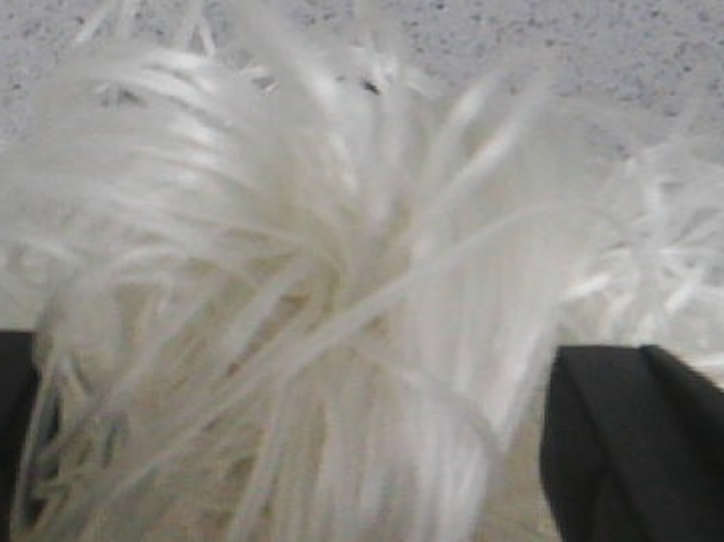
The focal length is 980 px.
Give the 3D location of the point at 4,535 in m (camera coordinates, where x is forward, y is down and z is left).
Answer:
(0.096, 0.025, 0.034)

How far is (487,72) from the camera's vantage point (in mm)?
256

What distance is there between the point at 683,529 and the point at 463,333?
0.036m

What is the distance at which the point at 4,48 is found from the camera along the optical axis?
0.793ft

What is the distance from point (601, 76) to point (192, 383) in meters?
0.186

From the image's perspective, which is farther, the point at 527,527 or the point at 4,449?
the point at 527,527

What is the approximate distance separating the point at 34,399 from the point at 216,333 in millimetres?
23

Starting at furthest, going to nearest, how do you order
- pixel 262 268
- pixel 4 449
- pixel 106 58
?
pixel 106 58
pixel 262 268
pixel 4 449

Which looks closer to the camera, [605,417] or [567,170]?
[605,417]

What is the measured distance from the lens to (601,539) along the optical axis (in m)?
0.095

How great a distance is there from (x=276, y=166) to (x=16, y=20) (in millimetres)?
152

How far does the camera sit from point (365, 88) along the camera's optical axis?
0.140 metres

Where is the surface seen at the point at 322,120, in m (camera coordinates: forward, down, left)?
(0.127, -0.020, 0.005)

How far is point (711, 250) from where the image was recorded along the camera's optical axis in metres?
0.151

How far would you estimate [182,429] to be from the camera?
0.108 m

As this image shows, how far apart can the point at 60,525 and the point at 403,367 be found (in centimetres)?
4.0

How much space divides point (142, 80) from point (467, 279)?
0.056 m

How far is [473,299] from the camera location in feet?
0.380

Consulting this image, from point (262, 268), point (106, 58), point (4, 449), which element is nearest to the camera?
point (4, 449)

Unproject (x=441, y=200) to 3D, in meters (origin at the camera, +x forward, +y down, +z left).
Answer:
(0.121, -0.009, -0.010)

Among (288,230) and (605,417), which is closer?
(605,417)

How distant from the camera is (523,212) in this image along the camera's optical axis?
0.403 ft

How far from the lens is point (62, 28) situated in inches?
9.71
